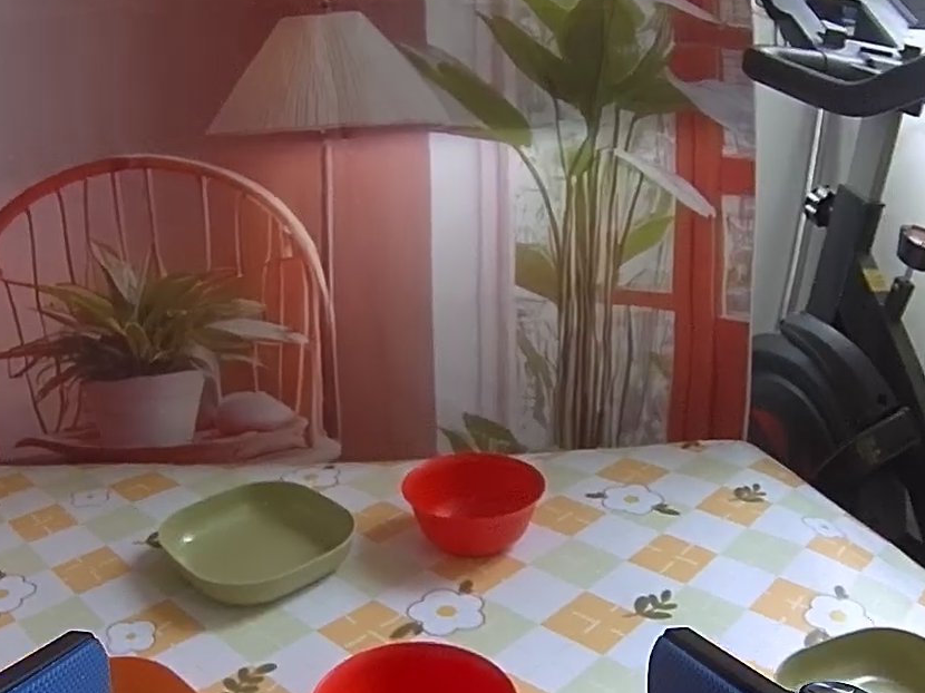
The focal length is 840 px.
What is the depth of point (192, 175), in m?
0.809
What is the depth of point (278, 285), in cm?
88.1
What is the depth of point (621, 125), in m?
0.843
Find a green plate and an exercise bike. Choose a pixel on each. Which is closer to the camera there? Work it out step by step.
Green plate: pixel (246, 545), depth ≈ 69.7 cm
Exercise bike: pixel (840, 393), depth ≈ 90.2 cm
Comparison: 69.7 < 90.2
Answer: green plate
